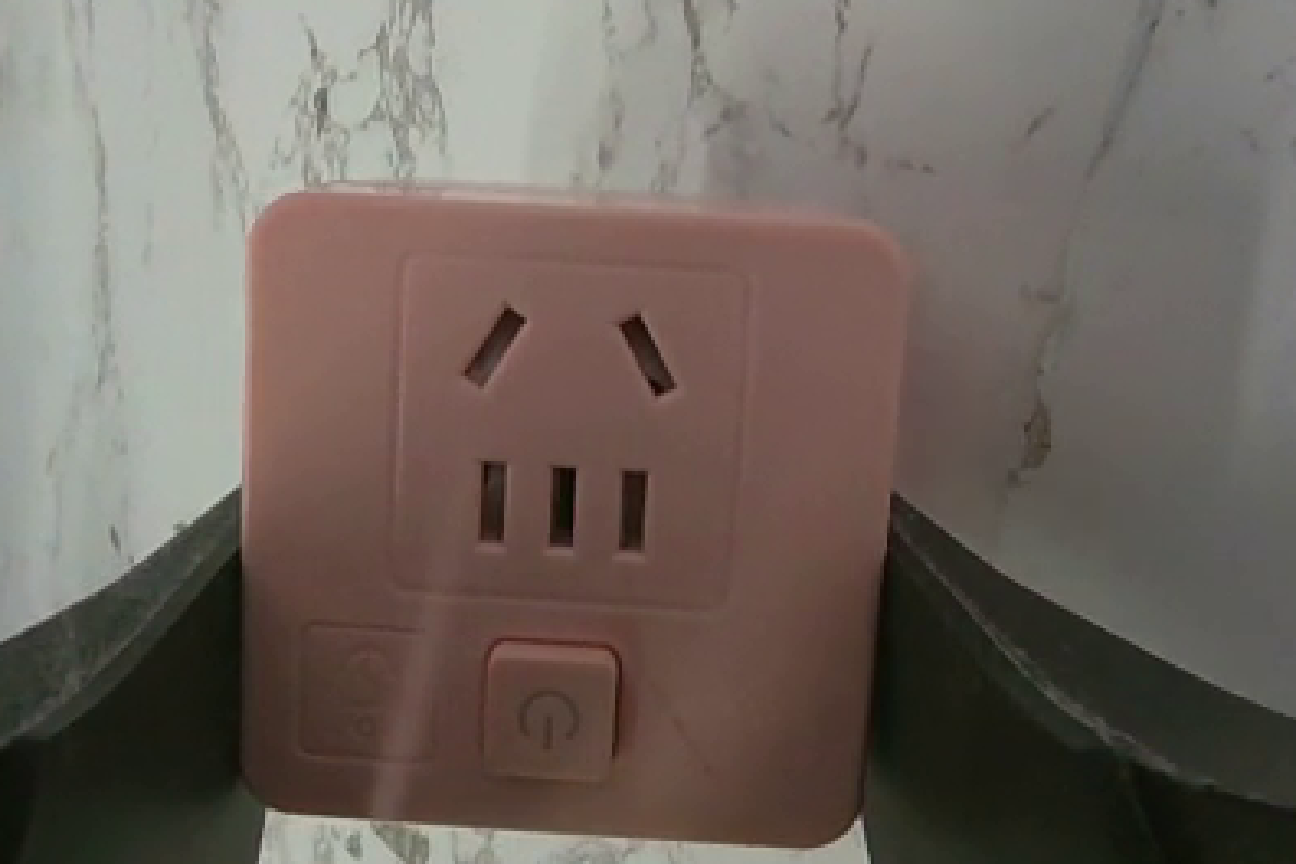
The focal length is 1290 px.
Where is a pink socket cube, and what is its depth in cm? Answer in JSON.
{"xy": [574, 436], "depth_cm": 11.3}
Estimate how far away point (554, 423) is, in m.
0.113
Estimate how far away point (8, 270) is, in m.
0.500
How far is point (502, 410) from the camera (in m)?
0.113
